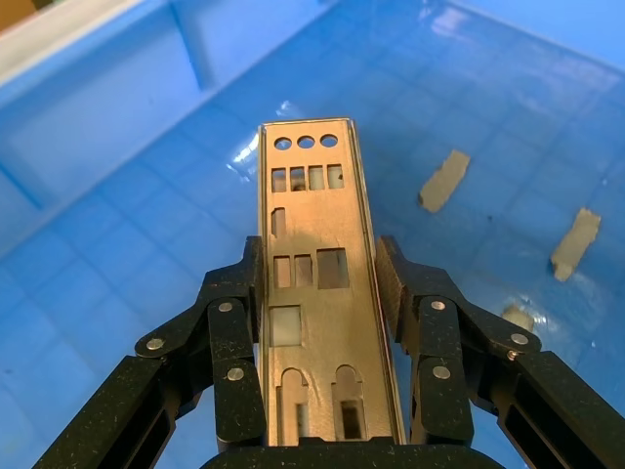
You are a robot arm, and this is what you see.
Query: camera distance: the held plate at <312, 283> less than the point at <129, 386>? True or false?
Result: false
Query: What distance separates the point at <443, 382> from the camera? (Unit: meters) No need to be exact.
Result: Approximately 0.09 meters.
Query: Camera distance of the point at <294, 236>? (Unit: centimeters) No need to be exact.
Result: I'd estimate 17 centimeters.
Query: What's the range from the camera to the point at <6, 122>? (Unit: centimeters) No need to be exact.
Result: Close to 19 centimeters.
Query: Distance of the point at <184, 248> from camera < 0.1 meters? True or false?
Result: false
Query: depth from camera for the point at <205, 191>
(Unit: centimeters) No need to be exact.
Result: Close to 24 centimeters.
